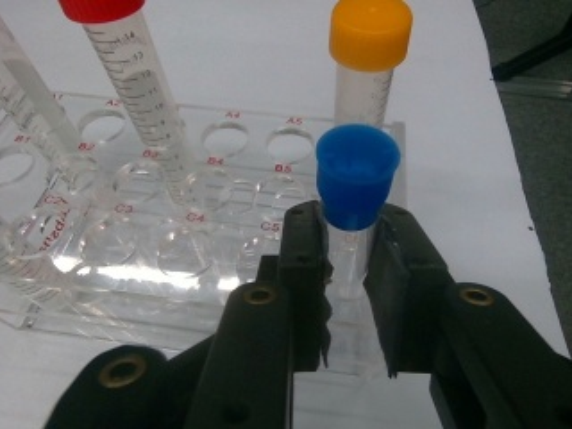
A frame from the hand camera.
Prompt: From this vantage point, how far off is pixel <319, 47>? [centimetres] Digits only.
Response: 29.1

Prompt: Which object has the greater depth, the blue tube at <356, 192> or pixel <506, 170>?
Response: pixel <506, 170>

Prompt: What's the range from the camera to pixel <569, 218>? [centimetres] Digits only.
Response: 91.9

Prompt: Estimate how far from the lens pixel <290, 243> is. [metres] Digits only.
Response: 0.083

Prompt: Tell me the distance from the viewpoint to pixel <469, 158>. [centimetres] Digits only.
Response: 22.8

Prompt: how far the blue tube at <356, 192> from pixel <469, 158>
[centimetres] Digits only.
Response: 19.1

